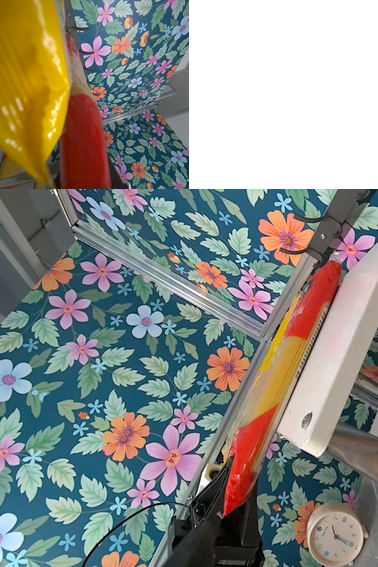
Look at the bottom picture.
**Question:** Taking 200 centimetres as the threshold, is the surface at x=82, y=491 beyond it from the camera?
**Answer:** No

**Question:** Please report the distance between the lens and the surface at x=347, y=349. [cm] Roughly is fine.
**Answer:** 20 centimetres

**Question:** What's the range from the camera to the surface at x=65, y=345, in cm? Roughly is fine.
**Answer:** 90 centimetres

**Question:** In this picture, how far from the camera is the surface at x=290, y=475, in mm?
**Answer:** 811 millimetres

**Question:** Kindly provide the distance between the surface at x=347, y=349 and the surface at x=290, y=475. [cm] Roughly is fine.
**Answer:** 68 centimetres

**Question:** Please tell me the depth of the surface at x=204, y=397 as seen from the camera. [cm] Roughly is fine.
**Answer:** 86 centimetres

